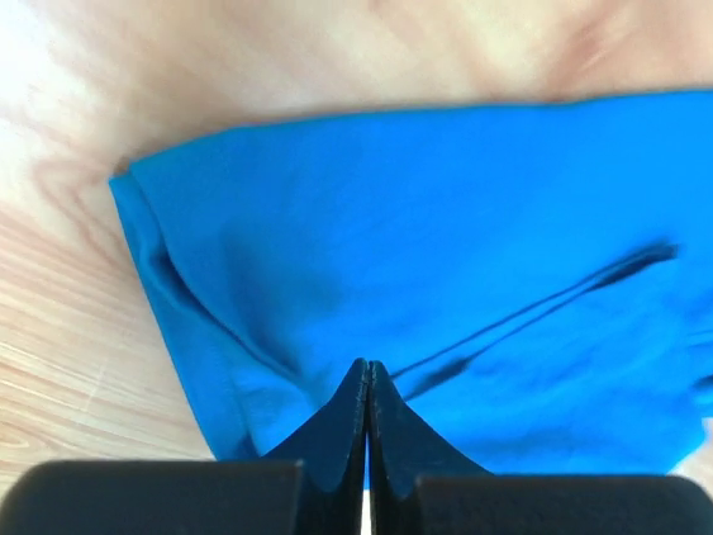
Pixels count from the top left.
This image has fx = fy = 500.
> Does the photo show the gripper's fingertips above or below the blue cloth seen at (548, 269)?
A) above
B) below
B
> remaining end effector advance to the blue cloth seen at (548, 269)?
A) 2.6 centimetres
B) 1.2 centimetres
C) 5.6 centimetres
C
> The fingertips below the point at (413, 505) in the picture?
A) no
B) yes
A
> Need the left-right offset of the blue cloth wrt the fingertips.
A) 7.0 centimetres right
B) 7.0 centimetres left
A
